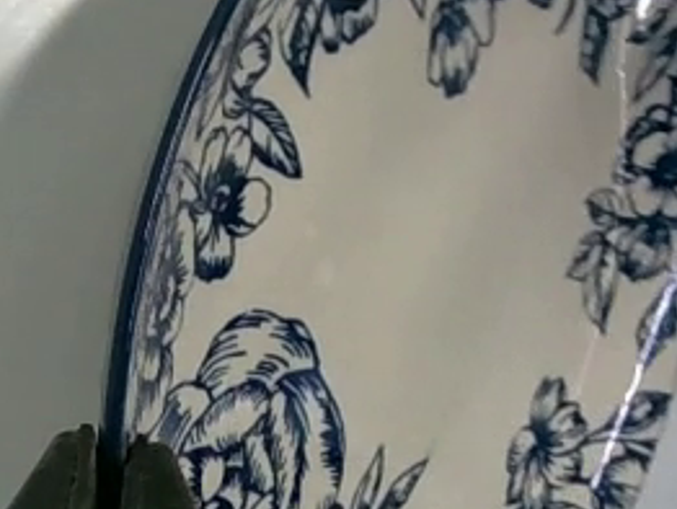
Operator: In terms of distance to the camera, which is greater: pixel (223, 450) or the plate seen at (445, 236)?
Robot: the plate seen at (445, 236)
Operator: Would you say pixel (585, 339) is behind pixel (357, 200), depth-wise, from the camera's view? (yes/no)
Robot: yes
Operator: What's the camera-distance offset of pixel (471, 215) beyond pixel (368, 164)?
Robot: 3.8 cm
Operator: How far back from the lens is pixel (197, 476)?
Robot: 16.8 cm
